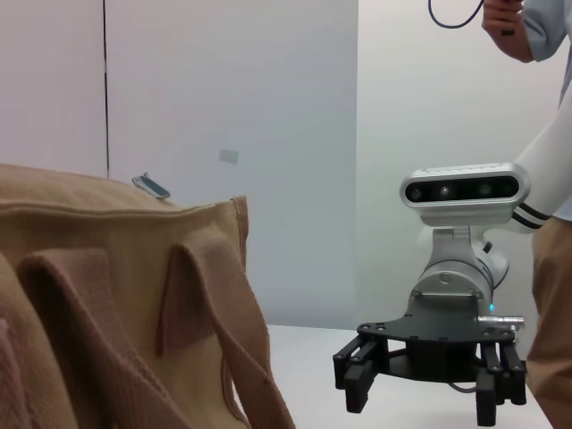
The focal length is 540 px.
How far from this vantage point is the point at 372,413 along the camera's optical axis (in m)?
0.608

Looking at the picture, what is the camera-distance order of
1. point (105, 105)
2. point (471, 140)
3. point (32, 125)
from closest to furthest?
point (32, 125)
point (105, 105)
point (471, 140)

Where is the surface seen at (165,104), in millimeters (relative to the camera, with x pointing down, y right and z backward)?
(-203, -205, -980)

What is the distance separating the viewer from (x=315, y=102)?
36.42 inches

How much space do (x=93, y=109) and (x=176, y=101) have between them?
0.473ft

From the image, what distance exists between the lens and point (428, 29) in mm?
1733

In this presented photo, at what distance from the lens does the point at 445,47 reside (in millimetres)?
1730

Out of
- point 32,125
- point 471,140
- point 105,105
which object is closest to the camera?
point 32,125

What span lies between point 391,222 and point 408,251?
110 mm

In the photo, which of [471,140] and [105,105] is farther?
[471,140]

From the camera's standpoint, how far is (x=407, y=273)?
70.44 inches

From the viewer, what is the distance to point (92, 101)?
0.958 meters

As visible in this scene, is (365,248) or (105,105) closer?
(105,105)

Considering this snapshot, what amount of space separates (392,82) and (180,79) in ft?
3.235

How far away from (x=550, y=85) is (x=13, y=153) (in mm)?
1540

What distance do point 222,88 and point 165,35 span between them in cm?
14.0

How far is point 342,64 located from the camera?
2.989 ft

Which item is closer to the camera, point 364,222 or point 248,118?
point 248,118

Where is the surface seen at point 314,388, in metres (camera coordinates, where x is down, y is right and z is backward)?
(0.215, 0.043, -0.684)

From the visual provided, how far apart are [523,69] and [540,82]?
65 millimetres

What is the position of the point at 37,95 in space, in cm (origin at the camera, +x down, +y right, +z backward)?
(-17.4, -34.7, -78.6)

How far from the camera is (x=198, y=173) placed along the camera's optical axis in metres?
0.978

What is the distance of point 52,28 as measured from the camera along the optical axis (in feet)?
2.699
